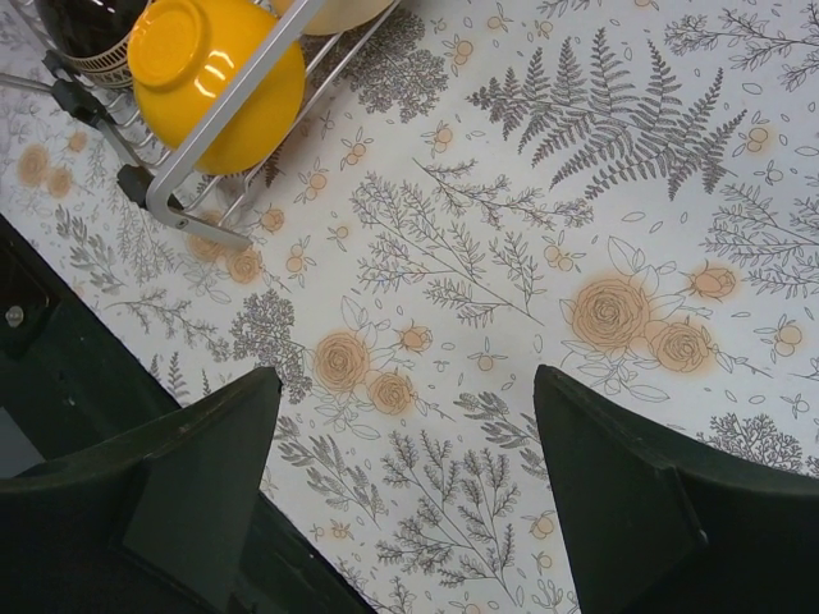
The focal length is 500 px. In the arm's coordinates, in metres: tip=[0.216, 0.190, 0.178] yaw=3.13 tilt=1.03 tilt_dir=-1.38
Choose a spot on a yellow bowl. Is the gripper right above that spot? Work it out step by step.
Yellow bowl: at (188, 45)
Going straight down, the gripper lands at: (495, 376)
Gap right in the picture ≈ -0.146 m
Gap up in the picture ≈ 0.178 m
Picture right, in the arm's axes = (cos(yaw), sin(yaw)) = (cos(3.13), sin(3.13)) = (-1.000, 0.012)
Picture up, in the arm's axes = (-sin(yaw), cos(yaw)) = (-0.012, -1.000)
Move = gap right × picture right + gap up × picture up = -0.146 × (-1.000, 0.012) + 0.178 × (-0.012, -1.000) = (0.144, -0.180) m
Target = tip + move = (0.216, 0.190) + (0.144, -0.180) = (0.360, 0.010) m
Distance to move = √(0.144² + (-0.180)²) = 0.231 m
Lined up (within 0.02 m)? 0.231 ≥ 0.02, so no
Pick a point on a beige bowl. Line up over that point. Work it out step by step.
Beige bowl: at (346, 19)
Going straight down, the gripper lands at: (495, 376)
Gap right in the picture ≈ -0.073 m
Gap up in the picture ≈ 0.207 m
Picture right, in the arm's axes = (cos(yaw), sin(yaw)) = (cos(3.13), sin(3.13)) = (-1.000, 0.012)
Picture up, in the arm's axes = (-sin(yaw), cos(yaw)) = (-0.012, -1.000)
Move = gap right × picture right + gap up × picture up = -0.073 × (-1.000, 0.012) + 0.207 × (-0.012, -1.000) = (0.071, -0.208) m
Target = tip + move = (0.216, 0.190) + (0.071, -0.208) = (0.287, -0.018) m
Distance to move = √(0.071² + (-0.208)²) = 0.220 m
Lined up to begin with (within 0.02 m)? 0.220 ≥ 0.02, so no
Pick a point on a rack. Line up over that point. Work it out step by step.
Rack: at (166, 166)
Going straight down, the gripper lands at: (495, 376)
Gap right in the picture ≈ -0.162 m
Gap up in the picture ≈ 0.113 m
Picture right, in the arm's axes = (cos(yaw), sin(yaw)) = (cos(3.13), sin(3.13)) = (-1.000, 0.012)
Picture up, in the arm's axes = (-sin(yaw), cos(yaw)) = (-0.012, -1.000)
Move = gap right × picture right + gap up × picture up = -0.162 × (-1.000, 0.012) + 0.113 × (-0.012, -1.000) = (0.161, -0.115) m
Target = tip + move = (0.216, 0.190) + (0.161, -0.115) = (0.377, 0.075) m
Distance to move = √(0.161² + (-0.115)²) = 0.198 m
Lined up to begin with (within 0.02 m)? 0.198 ≥ 0.02, so no
